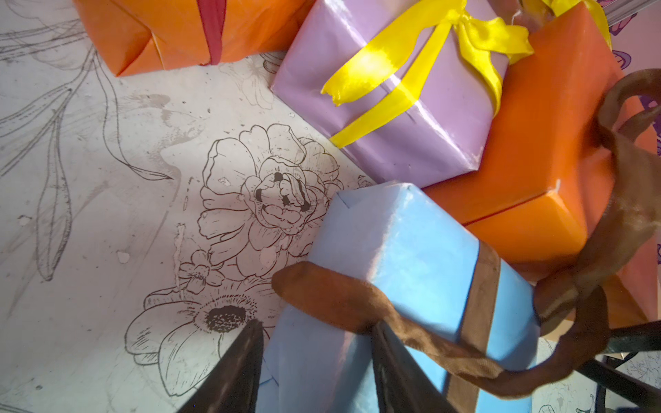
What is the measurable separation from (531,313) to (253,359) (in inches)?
6.40

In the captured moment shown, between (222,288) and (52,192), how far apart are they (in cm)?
9.9

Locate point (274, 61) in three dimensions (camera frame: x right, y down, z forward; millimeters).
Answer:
(-35, -105, 183)

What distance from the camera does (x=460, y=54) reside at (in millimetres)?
151

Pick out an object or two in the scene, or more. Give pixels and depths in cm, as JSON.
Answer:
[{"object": "orange box", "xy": [536, 160], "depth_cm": 12.6}]

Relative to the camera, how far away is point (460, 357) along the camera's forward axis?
0.105 meters

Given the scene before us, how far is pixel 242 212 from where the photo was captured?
0.514ft

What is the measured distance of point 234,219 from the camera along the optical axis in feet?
0.504

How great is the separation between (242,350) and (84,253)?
0.111 m

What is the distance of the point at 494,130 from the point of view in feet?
0.521

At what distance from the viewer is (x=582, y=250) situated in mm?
124

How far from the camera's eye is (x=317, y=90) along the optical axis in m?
0.153

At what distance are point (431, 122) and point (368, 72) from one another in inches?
1.80

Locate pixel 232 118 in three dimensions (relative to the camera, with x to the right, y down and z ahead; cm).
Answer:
(-6.1, -5.5, 16.3)

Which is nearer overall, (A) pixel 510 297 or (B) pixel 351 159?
(A) pixel 510 297

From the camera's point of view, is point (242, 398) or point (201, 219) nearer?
point (242, 398)

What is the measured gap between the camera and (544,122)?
0.441 ft

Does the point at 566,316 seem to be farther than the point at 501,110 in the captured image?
No
